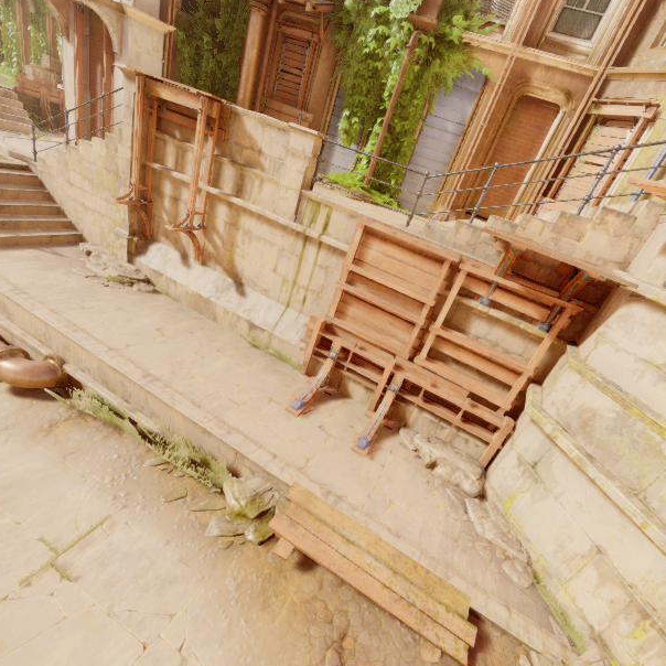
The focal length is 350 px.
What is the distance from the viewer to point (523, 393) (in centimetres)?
641

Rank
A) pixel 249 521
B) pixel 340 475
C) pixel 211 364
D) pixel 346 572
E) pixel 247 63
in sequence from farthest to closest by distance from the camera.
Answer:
1. pixel 247 63
2. pixel 211 364
3. pixel 340 475
4. pixel 249 521
5. pixel 346 572

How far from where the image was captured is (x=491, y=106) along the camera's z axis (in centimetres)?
991

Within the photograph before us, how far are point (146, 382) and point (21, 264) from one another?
517 cm

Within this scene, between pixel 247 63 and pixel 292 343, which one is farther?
pixel 247 63

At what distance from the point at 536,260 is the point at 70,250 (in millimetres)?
11165

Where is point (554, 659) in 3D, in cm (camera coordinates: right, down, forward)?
(265, 391, 411)

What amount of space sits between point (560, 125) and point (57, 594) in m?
13.9

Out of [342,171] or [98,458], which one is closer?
[98,458]

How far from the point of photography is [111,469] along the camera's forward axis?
5.60 m

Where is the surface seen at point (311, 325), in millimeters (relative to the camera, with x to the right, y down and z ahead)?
(-450, -143, 7477)

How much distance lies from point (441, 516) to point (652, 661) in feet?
8.47

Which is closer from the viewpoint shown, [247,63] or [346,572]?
[346,572]

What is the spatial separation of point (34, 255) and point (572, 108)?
1425 centimetres

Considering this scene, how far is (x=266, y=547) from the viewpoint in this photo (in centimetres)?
484

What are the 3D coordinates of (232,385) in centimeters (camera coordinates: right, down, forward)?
(-193, 101, 678)

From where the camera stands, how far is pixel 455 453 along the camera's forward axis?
260 inches

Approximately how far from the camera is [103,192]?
948cm

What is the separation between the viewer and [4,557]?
4.27m

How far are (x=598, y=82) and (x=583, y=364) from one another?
8.57m

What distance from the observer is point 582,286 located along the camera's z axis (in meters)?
5.21

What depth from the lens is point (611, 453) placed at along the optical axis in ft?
14.3

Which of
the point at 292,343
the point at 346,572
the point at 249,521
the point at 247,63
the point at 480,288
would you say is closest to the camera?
the point at 346,572
